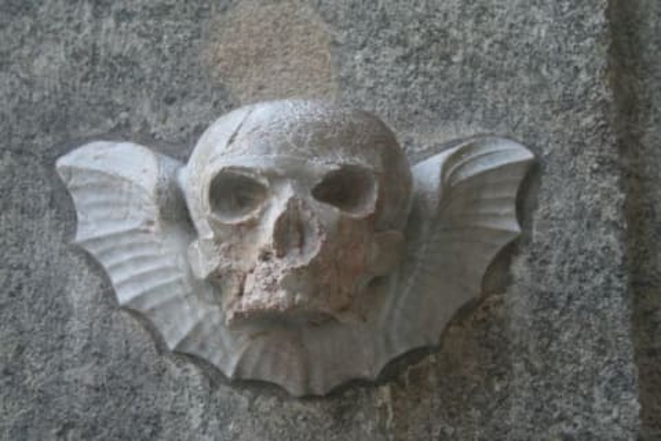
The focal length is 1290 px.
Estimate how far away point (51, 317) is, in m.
1.005
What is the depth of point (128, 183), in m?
0.990
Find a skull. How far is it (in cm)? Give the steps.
Position in the image: (295, 211)
Edge pixels: (223, 308), (369, 115)
Apparent size = √((369 - 223)² + (308 - 115)²) = 242 px
Actual size ≈ 16.7 cm
Depth = focal length · actual size / apparent size = 1290 · 16.7 / 242 = 89.0 cm
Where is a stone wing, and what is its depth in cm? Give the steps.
Position in the image: (453, 234)
Edge pixels: (398, 353), (497, 138)
Apparent size = √((497 - 398)² + (353 - 138)²) = 237 px
Actual size ≈ 17.9 cm
Depth = focal length · actual size / apparent size = 1290 · 17.9 / 237 = 97.4 cm
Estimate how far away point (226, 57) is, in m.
1.056
